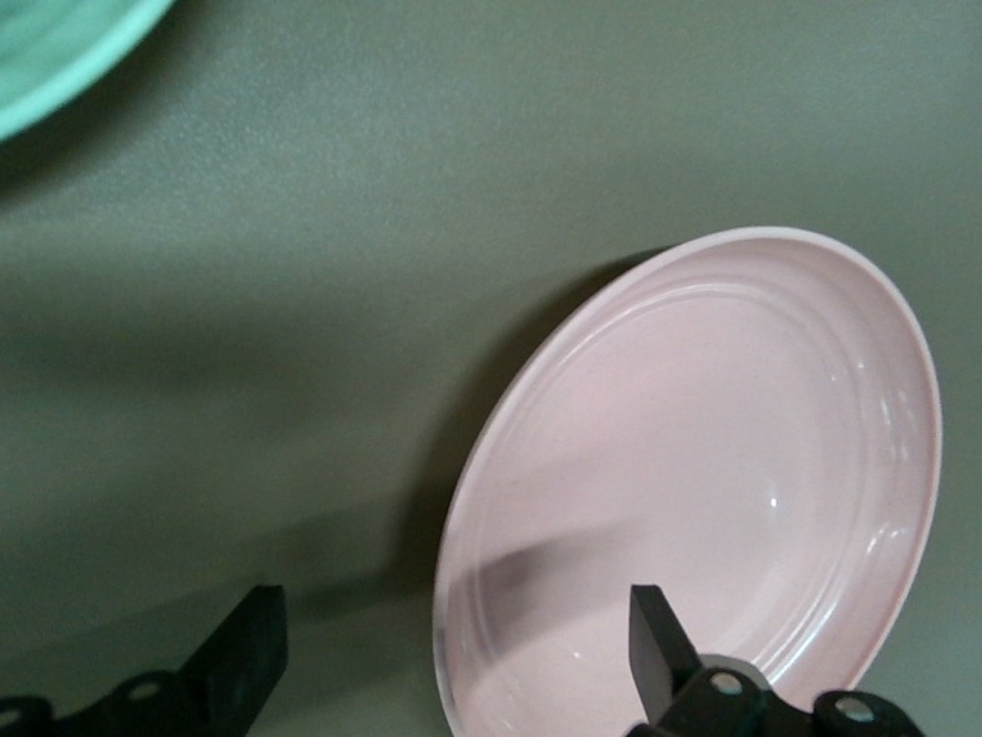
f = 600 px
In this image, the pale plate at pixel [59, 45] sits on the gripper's left.
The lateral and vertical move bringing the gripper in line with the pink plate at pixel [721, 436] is 8.7cm to the right and 3.8cm up.
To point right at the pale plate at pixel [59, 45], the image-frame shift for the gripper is up.
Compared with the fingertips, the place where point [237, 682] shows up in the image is lower.
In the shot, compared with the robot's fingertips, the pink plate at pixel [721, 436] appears higher.
